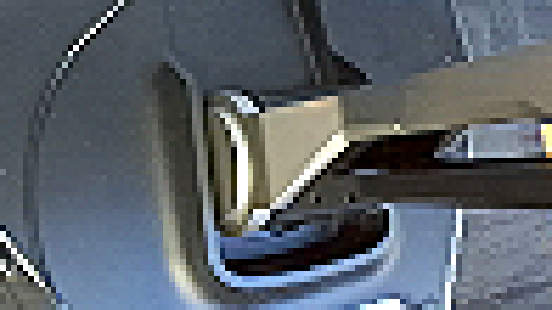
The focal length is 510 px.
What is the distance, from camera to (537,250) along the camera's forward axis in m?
1.137

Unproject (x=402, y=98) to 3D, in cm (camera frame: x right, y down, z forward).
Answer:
(6.9, -3.1, 28.9)

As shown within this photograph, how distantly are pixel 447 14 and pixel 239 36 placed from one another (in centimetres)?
30.6

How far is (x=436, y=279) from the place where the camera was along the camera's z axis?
58.4 cm

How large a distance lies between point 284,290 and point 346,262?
6.5 centimetres

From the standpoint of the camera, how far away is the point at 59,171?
1.294ft

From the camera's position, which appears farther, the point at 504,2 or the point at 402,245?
the point at 504,2

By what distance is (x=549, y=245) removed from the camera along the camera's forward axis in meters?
1.159

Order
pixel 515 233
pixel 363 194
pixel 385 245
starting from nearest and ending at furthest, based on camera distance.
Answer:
pixel 363 194, pixel 385 245, pixel 515 233

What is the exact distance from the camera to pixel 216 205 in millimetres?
427

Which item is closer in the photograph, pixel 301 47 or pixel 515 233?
pixel 301 47

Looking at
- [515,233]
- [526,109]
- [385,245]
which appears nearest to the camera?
[526,109]

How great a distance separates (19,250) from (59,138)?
0.095 meters

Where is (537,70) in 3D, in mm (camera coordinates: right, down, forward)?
(109, -36, 227)

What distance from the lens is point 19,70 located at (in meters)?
0.394

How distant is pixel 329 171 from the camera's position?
35.4 cm

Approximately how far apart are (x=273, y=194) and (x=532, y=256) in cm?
93.4

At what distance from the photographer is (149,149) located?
0.437 metres

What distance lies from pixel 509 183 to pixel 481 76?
0.057m

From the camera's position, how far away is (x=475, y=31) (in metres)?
1.153

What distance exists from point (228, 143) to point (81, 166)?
0.124m

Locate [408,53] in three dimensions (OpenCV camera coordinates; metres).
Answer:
(0.159, -0.125, 0.641)

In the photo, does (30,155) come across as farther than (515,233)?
No
